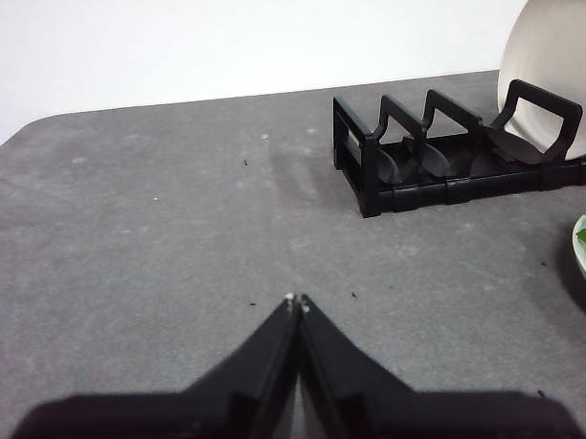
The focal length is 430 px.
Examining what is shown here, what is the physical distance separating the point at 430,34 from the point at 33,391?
0.75 m

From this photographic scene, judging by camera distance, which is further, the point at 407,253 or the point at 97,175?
the point at 97,175

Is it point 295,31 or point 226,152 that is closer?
point 226,152

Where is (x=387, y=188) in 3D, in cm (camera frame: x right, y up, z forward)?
(8.5, 2.8, 39.3)

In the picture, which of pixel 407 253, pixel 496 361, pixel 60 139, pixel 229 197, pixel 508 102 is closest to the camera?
pixel 496 361

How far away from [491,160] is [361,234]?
0.19 m

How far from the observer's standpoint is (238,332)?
284 millimetres

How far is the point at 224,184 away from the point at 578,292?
32.9 cm

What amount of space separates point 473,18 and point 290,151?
45.2cm

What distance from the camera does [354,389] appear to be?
0.08 meters

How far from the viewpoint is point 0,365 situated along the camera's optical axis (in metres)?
0.27

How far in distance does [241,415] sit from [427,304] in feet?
0.84

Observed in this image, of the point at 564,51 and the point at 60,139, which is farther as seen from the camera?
the point at 60,139

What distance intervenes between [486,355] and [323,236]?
0.16 meters

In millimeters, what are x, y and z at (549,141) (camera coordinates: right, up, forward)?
(268, 82, 455)

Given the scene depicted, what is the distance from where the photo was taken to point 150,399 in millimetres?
57

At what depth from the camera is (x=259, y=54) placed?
71.6 cm

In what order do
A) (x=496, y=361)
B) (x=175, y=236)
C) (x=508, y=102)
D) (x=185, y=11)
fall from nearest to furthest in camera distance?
(x=496, y=361)
(x=175, y=236)
(x=508, y=102)
(x=185, y=11)

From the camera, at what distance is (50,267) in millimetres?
358

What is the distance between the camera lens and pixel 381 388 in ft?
0.26

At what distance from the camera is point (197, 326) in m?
0.29

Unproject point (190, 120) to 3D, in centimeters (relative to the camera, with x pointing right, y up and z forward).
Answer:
(-15.4, 14.9, 65.3)

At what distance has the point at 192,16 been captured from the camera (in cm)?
67.3
